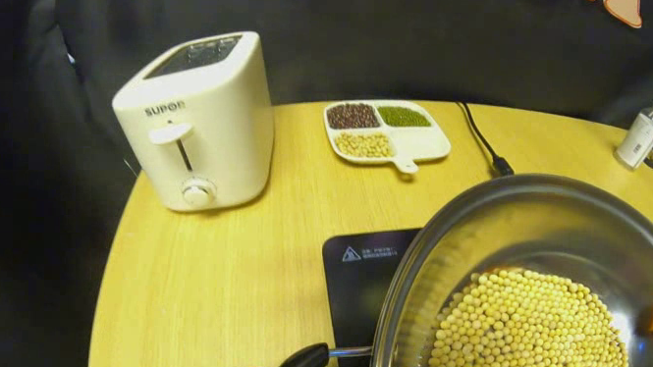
Query: depth from camera for the round wooden table at pixel (x=209, y=281)
I need it in centimetres. Round it. Just the number.
Result: 24
Query: From the camera's point of view, which is nearer: the spot at pixel (x=140, y=255) or the black cooktop at pixel (x=357, y=281)?
Result: black cooktop at pixel (x=357, y=281)
Query: What's the depth of the spot at pixel (x=361, y=305) in this frame? I need it in centimetres. Round it. Just the number.
Result: 18
Query: Now find how far the black cooktop at pixel (x=357, y=281) is from the round wooden table at pixel (x=209, y=281). I need it in centimetres. Round it. Just the number.
Result: 13
Query: Depth of the spot at pixel (x=111, y=73) from the viewer? I need it in centimetres. Round it. Just the number.
Result: 40
Query: How far is the spot at pixel (x=240, y=268) from me, looking through this camera? I need it in centimetres. Round it. Just the number.
Result: 25
Query: Is the spot at pixel (x=365, y=39) farther from the camera than the spot at pixel (x=183, y=111), or is it the other way around?
Result: spot at pixel (x=365, y=39)
Query: What's the straight distance from the spot at pixel (x=450, y=363) over to the spot at pixel (x=140, y=255)? I need it in centimetres. Round it. Just the number.
Result: 29
